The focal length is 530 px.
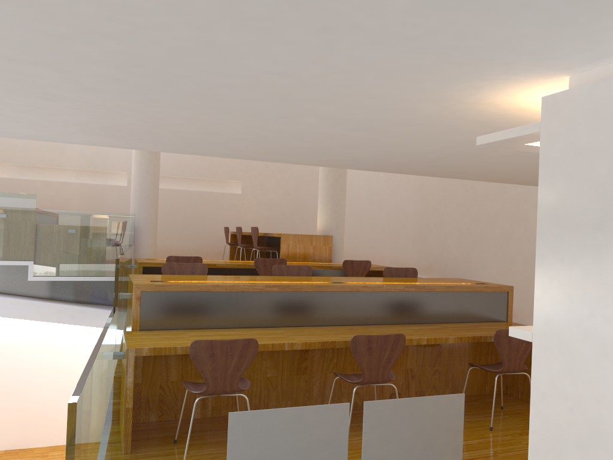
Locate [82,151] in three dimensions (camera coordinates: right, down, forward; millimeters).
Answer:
(-4086, -1439, 9702)

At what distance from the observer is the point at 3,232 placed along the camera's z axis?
594 centimetres

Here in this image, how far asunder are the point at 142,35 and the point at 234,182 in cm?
1032

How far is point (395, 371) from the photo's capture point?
4.20m

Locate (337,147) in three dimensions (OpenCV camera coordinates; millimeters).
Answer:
(91, -241, 1541)

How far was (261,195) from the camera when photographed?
10.9 m

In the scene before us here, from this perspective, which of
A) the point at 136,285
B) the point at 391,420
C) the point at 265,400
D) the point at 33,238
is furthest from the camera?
the point at 33,238

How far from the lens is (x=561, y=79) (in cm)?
83

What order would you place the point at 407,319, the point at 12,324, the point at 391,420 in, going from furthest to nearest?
the point at 12,324 > the point at 407,319 > the point at 391,420

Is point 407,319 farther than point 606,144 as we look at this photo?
Yes

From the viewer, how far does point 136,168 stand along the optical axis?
8.28 m

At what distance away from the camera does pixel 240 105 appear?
1081 millimetres

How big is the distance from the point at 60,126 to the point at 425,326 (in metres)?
3.38

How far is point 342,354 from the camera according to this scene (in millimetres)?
4042

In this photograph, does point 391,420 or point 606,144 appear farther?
point 391,420

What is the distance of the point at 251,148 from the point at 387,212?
8.19 m

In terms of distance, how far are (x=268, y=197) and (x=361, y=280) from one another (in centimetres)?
654

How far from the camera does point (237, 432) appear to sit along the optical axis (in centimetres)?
183

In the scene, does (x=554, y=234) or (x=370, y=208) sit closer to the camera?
(x=554, y=234)

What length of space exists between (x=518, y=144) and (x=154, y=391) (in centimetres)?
320

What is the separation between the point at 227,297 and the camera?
3.77 metres

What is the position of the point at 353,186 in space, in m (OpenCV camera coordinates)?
(0.98, -0.90, 11.02)

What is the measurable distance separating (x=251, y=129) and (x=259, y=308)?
266 centimetres
